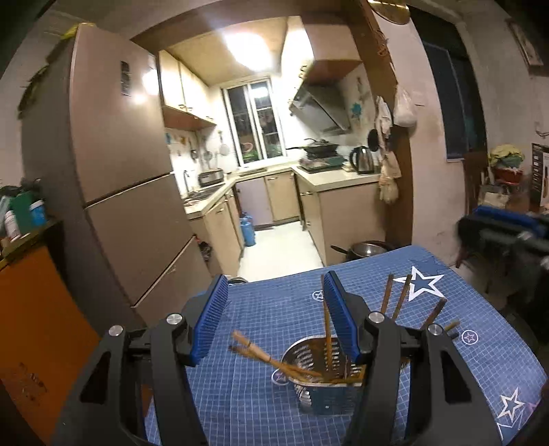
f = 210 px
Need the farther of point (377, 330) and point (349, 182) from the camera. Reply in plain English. Point (349, 182) is the more distant one.
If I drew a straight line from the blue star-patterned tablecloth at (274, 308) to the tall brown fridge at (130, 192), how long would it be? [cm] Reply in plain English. That's roughly 60.8 cm.
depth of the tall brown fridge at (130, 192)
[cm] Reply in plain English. Its depth is about 60.2 cm.
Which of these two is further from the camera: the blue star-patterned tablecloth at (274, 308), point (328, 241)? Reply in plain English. Point (328, 241) is the farther one.
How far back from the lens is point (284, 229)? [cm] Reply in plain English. Around 290.8 cm.
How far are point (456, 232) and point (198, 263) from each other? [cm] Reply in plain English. Somewhere around 189.8 cm.
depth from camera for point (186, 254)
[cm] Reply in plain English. The depth is 92.1 cm.
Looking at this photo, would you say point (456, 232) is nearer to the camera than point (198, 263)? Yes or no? No
